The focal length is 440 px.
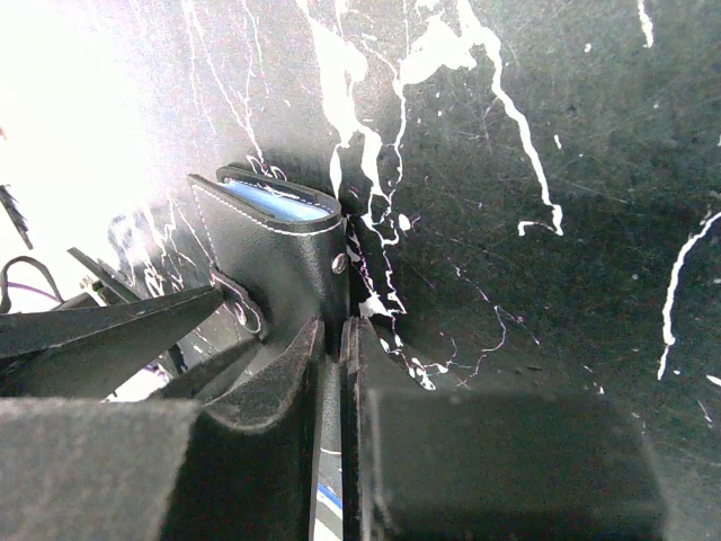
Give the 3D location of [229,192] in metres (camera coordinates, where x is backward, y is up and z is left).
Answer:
(-0.144, 0.027, 0.043)

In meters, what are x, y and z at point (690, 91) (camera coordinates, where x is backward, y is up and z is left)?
(-0.070, 0.029, -0.053)

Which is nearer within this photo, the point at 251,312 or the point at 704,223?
the point at 704,223

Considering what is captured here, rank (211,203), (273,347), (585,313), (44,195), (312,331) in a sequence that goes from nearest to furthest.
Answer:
(585,313)
(312,331)
(211,203)
(273,347)
(44,195)

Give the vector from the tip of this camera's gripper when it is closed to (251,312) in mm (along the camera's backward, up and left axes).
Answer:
(-20, 2, 34)

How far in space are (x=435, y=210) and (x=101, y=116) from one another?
8.19 inches

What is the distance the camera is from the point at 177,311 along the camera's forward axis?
16.8cm

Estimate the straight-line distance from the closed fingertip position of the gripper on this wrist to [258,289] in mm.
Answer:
32

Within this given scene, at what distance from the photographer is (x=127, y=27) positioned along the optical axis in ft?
0.569

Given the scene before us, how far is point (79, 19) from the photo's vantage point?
19.7 centimetres

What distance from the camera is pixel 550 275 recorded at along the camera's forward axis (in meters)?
0.103

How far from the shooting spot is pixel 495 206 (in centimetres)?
10.4

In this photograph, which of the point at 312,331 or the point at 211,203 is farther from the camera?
the point at 211,203

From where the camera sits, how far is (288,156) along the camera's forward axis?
14.5cm

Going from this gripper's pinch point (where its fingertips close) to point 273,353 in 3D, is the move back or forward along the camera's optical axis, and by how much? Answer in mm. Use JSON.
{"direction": "forward", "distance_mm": 31}

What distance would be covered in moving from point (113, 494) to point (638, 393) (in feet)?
0.360

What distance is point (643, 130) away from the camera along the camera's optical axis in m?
0.077

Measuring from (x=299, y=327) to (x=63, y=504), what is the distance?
0.406 ft

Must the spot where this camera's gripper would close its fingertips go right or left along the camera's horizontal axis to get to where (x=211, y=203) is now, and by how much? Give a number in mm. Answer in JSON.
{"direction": "left", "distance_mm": 42}

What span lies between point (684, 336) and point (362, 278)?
9.1 cm

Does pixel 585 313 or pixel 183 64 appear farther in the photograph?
pixel 183 64

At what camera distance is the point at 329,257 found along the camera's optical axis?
0.130 m

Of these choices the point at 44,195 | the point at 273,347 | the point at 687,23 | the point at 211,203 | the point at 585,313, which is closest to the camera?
the point at 687,23

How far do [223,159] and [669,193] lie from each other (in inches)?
5.80

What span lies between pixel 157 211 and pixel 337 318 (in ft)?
0.511

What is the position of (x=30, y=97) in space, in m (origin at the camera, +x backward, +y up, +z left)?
(-0.300, 0.121, 0.226)

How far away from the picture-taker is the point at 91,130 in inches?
9.95
